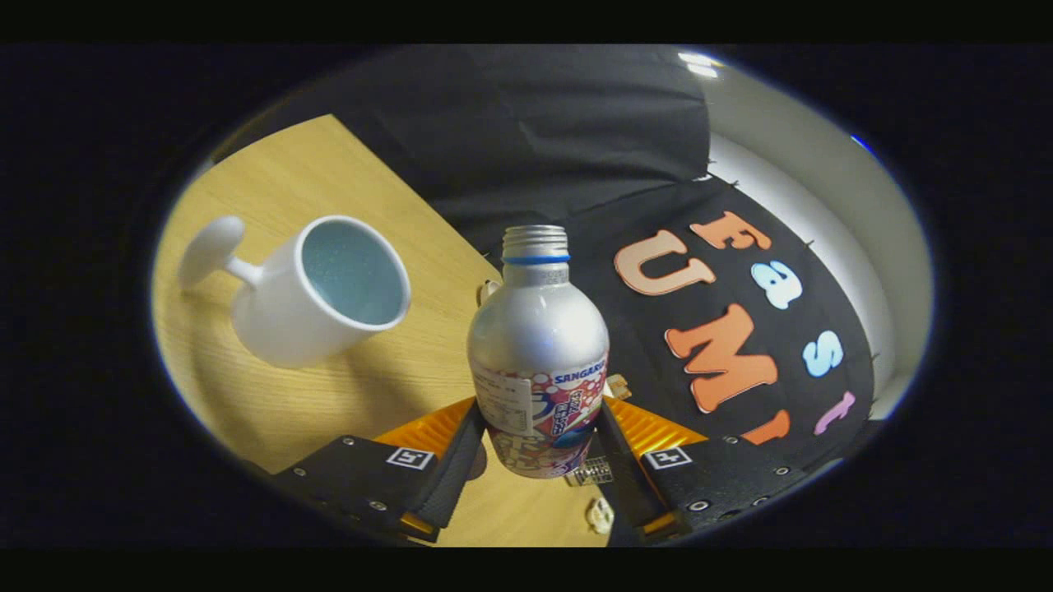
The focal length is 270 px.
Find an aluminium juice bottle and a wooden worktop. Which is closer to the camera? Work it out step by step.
Aluminium juice bottle: at (539, 345), depth ≈ 9.8 cm
Wooden worktop: at (329, 395), depth ≈ 12.5 cm
Compare the depths: 9.8 < 12.5
Closer to the camera: aluminium juice bottle
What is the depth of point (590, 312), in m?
0.11
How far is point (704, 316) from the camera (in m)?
0.75
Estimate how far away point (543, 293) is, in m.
0.11
